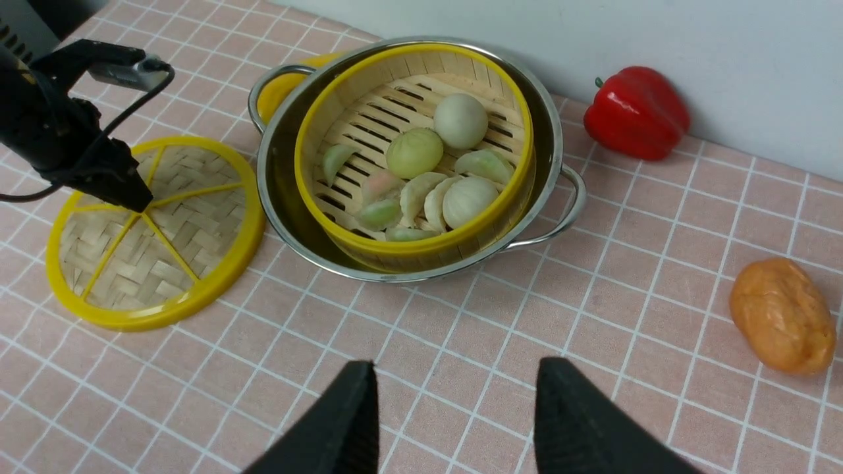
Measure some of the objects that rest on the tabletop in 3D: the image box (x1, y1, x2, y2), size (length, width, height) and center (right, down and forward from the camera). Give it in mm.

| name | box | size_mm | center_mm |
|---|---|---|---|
| yellow object | [729, 257, 837, 376] | [88, 55, 59] | [272, 67, 457] |
| red bell pepper | [584, 66, 690, 161] | [87, 63, 72] | [206, -111, 567] |

